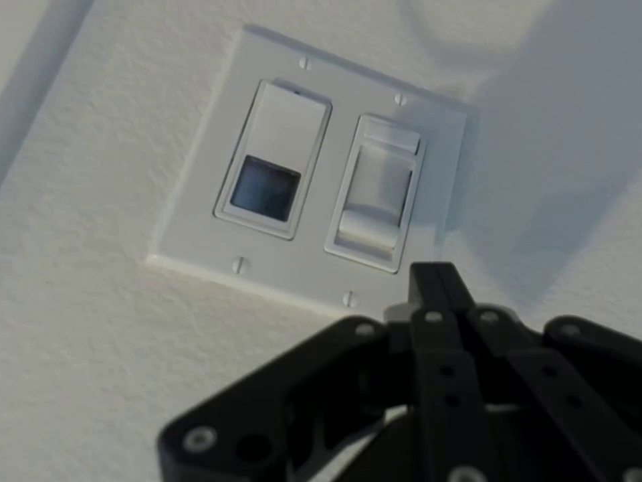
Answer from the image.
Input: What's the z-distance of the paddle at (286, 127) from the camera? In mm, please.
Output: 213 mm
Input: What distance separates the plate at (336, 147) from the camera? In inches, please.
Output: 8.5 in
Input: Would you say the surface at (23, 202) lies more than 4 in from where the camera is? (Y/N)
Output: Y
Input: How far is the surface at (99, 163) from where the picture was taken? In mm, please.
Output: 198 mm
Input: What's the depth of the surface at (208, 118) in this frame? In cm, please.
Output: 20.9 cm
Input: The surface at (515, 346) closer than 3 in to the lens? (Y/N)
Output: N
